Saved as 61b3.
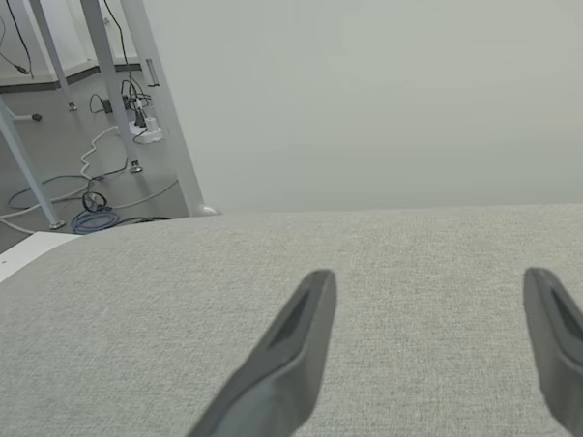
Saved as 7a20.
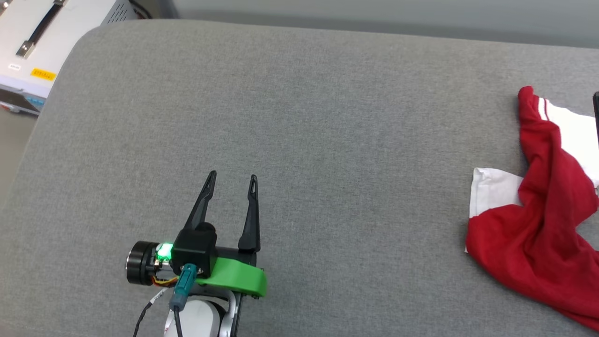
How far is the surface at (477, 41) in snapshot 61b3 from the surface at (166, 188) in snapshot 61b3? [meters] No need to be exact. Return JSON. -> {"value_m": 1.18}
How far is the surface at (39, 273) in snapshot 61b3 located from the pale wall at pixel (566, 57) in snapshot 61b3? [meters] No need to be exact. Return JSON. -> {"value_m": 0.59}
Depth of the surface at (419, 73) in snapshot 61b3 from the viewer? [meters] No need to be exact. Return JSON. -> {"value_m": 0.58}
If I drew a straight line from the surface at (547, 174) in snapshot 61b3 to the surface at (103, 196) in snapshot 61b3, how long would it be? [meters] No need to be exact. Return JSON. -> {"value_m": 1.30}
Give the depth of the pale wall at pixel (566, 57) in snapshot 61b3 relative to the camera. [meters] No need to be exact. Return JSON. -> {"value_m": 0.52}
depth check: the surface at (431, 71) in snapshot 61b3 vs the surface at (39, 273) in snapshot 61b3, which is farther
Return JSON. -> {"value": "surface at (431, 71) in snapshot 61b3"}
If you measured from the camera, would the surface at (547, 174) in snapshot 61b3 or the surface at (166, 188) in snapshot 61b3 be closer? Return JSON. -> {"value": "surface at (547, 174) in snapshot 61b3"}
